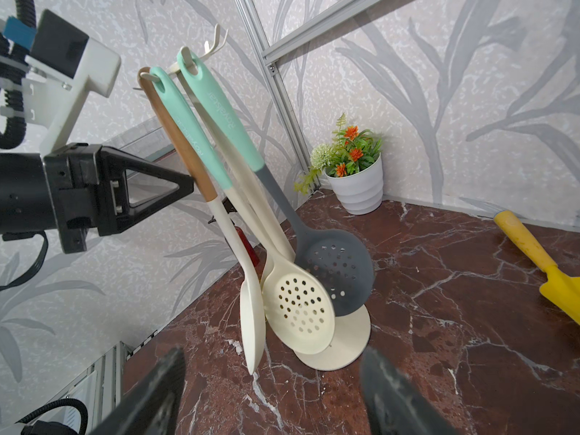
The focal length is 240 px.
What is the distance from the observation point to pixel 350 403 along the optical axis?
32.8 cm

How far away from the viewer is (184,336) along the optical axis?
53.7 centimetres

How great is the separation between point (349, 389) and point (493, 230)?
346mm

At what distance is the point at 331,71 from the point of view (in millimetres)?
575

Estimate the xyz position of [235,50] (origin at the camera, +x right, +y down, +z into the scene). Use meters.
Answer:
(-0.148, -0.415, 0.645)

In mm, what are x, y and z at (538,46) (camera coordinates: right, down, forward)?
(315, -203, 340)

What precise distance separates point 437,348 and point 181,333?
19.83 inches

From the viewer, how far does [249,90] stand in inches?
27.09

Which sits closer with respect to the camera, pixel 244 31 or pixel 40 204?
pixel 40 204

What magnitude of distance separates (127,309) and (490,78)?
2.849 ft

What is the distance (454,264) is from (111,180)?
1.601 feet

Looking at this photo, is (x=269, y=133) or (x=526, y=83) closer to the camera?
(x=526, y=83)

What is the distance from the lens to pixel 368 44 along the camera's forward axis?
483 mm

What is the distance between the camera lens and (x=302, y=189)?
2.098 feet

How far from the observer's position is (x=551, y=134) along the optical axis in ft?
1.25

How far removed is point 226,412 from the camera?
0.38 m

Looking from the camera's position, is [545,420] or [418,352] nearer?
[545,420]
